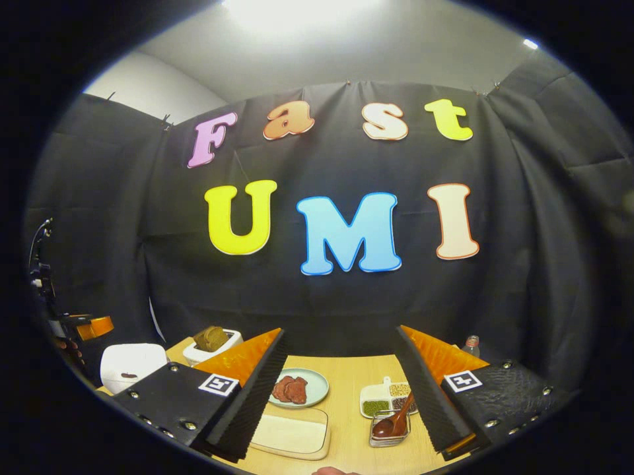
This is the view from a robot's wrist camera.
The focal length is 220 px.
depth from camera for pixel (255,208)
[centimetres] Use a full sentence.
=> The depth of pixel (255,208) is 70 centimetres.
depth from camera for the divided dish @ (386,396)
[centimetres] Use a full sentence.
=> The depth of the divided dish @ (386,396) is 38 centimetres.
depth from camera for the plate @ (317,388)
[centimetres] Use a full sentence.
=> The depth of the plate @ (317,388) is 45 centimetres.
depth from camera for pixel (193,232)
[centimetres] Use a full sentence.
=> The depth of pixel (193,232) is 68 centimetres.
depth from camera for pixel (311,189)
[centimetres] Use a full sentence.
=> The depth of pixel (311,189) is 72 centimetres.
